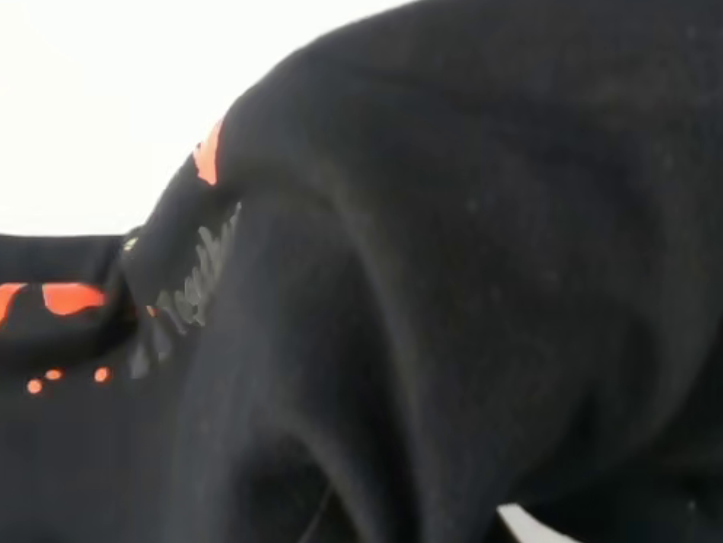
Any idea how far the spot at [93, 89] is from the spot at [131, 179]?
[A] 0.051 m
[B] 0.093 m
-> [A] 0.051 m
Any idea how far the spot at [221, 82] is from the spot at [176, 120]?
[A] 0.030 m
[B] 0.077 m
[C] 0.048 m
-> [A] 0.030 m
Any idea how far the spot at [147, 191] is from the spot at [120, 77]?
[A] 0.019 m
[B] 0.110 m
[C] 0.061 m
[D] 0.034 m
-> [C] 0.061 m
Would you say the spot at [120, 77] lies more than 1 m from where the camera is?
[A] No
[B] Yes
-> [A] No
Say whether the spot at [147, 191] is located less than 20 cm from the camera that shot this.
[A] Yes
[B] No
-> [B] No
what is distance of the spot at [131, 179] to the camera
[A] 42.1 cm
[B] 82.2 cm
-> [A] 42.1 cm
